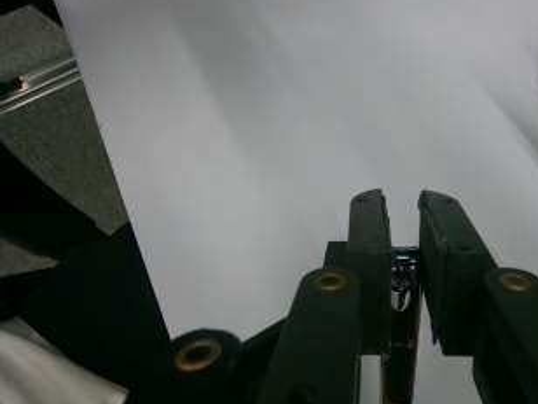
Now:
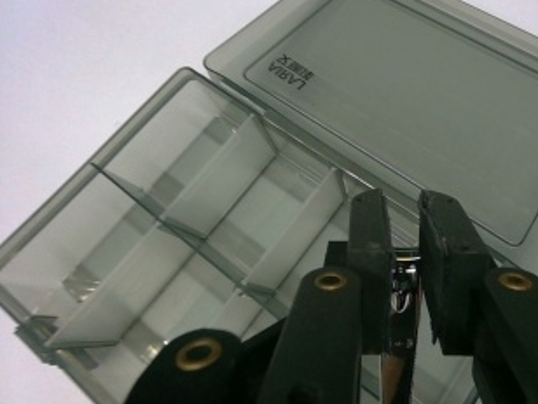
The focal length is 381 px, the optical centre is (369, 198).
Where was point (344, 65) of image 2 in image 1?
out of view
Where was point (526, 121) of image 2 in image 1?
out of view
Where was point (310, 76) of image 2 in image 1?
out of view
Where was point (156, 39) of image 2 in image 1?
out of view
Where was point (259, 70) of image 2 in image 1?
out of view
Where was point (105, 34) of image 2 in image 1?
out of view
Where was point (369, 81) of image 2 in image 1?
out of view
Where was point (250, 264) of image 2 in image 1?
out of view
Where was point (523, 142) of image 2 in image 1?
out of view
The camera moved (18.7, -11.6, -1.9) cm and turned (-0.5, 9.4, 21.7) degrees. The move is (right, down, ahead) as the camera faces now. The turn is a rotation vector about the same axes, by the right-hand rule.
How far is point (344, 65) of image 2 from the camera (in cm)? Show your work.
Same point in image 1: out of view, so can't triangulate
Estimated depth ≈ 22.6 cm
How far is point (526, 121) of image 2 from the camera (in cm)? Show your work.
Same point in image 1: out of view, so can't triangulate
Estimated depth ≈ 21.0 cm
